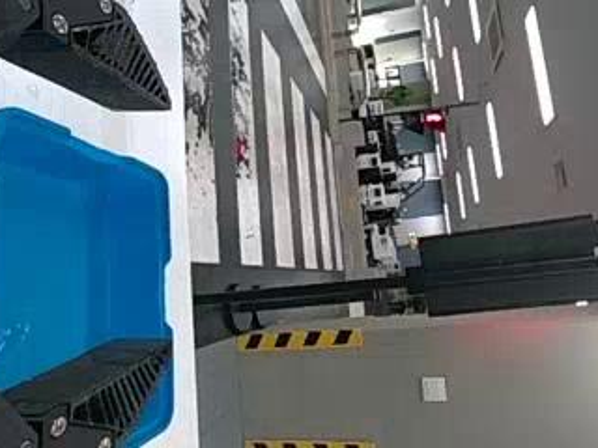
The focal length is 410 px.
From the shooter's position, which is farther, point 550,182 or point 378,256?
point 378,256

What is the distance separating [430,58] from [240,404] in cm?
693.4

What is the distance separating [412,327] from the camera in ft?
7.520

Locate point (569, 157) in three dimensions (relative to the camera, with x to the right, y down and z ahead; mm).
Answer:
(2430, -598, 3512)

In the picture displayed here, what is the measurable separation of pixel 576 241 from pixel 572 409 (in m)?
1.059

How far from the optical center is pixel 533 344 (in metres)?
2.093

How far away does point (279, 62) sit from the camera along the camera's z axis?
14.502 ft

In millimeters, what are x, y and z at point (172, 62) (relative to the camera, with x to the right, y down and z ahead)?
(-231, -298, 753)

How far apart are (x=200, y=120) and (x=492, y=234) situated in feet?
5.782

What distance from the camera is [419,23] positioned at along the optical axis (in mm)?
7372

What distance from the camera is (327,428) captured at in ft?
7.712

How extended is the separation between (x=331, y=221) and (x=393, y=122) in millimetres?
2742

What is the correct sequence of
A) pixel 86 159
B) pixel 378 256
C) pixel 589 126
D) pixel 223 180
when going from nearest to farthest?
pixel 86 159
pixel 223 180
pixel 589 126
pixel 378 256

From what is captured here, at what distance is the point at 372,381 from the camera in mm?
2313

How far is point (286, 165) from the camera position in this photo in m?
4.202

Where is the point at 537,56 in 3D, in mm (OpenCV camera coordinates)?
(2385, -1677, 3913)

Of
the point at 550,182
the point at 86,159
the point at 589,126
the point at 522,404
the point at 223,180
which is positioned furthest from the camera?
the point at 550,182

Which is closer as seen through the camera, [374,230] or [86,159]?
[86,159]

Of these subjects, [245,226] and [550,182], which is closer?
[245,226]

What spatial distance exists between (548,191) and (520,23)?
1896 millimetres

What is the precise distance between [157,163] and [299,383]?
2.075 m

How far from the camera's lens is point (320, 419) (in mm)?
2372

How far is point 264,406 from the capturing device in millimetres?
2481
